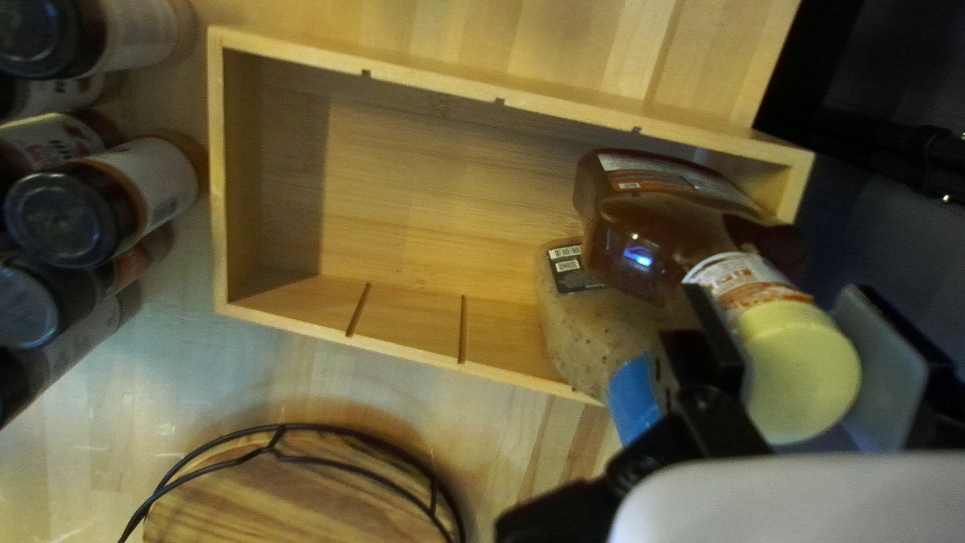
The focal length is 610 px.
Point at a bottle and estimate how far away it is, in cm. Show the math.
Pixel: (87, 206)
Edges: (91, 156), (126, 250)
Size in pixels = √((126 − 91)² + (250 − 156)²) = 100 px
True size ≈ 4.5 cm
Depth = focal length × true size ÷ size in pixels = 610 × 4.5 ÷ 100 = 27.4 cm
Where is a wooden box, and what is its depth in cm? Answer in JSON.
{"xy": [394, 164], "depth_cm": 35.9}
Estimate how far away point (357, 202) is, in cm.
36.6
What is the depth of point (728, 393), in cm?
12.3
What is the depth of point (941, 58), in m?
0.439
